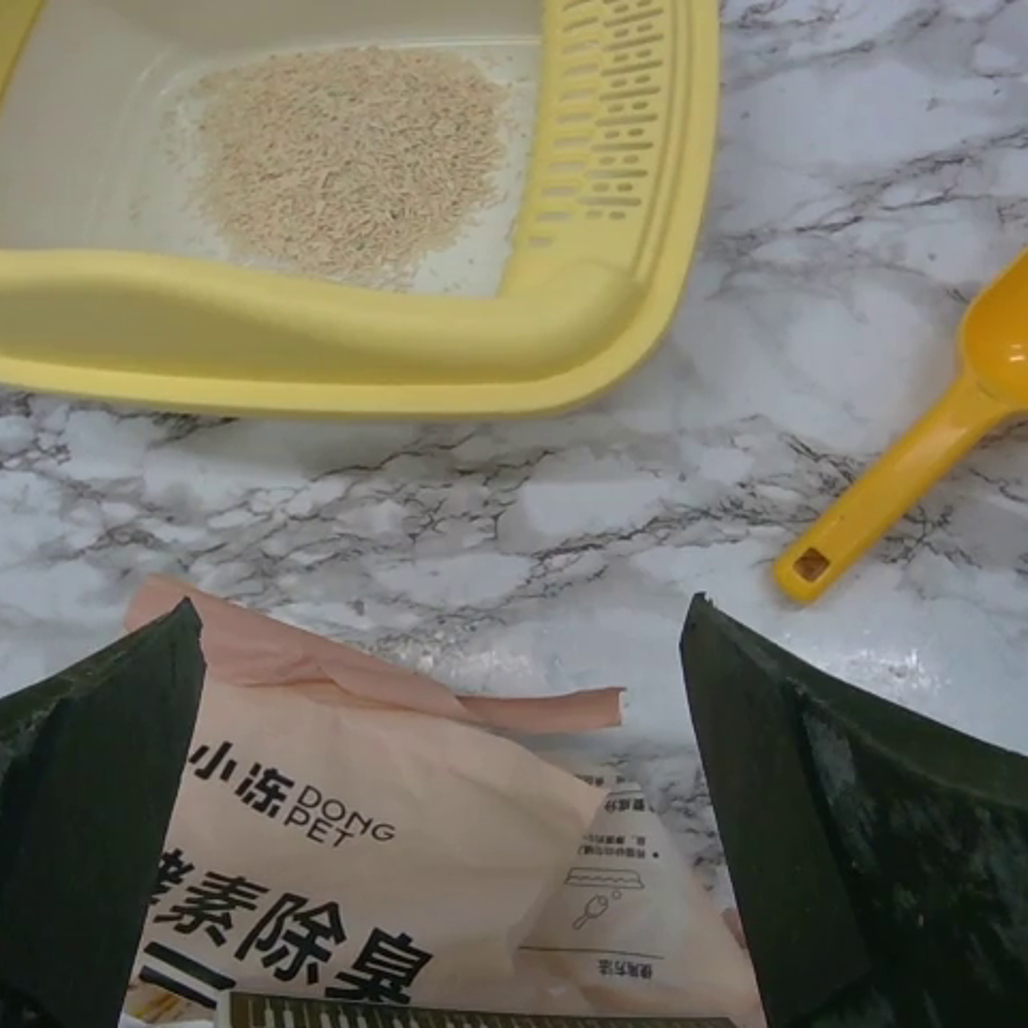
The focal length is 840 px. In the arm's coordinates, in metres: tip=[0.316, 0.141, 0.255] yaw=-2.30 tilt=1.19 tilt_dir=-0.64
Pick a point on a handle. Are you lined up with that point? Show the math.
Handle: at (966, 412)
Spot straight below the gripper: (554, 705)
Gap right in the image ≈ 0.164 m
Gap up in the image ≈ 0.113 m
Image right, in the arm's axes = (cos(yaw), sin(yaw)) = (cos(-2.30), sin(-2.30)) = (-0.666, -0.746)
Image up, in the arm's axes = (-sin(yaw), cos(yaw)) = (0.746, -0.666)
Move = gap right × image right + gap up × image up = 0.164 × (-0.666, -0.746) + 0.113 × (0.746, -0.666) = (-0.025, -0.198) m
Target = tip + move = (0.316, 0.141) + (-0.025, -0.198) = (0.291, -0.057) m
Distance to move = √((-0.025)² + (-0.198)²) = 0.200 m
Lined up (within 0.02 m)? 0.200 ≥ 0.02, so no
